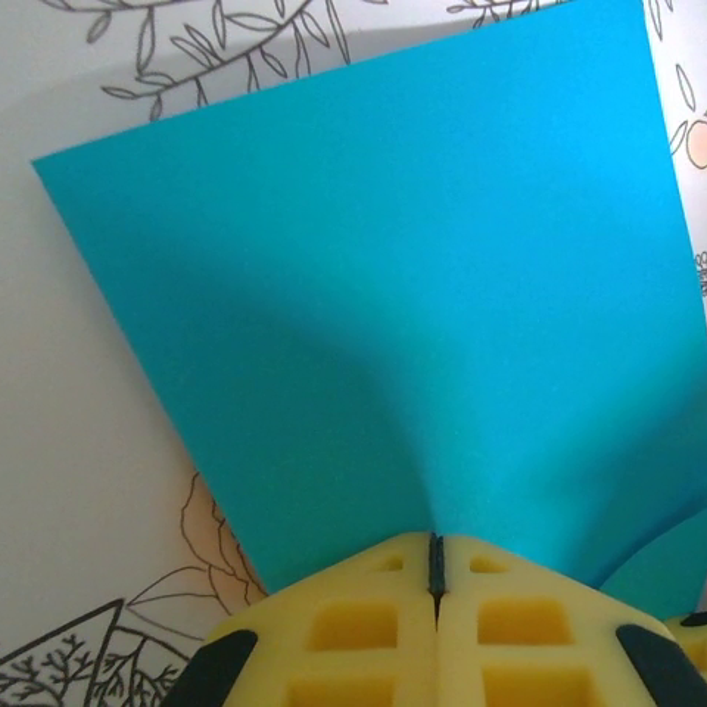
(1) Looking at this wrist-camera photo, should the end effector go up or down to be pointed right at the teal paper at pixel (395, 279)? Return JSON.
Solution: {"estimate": "up"}
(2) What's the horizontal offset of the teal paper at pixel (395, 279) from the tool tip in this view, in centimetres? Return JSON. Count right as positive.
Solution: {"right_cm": -0.6}
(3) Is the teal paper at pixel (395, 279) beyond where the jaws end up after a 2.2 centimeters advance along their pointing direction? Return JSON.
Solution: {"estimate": false}
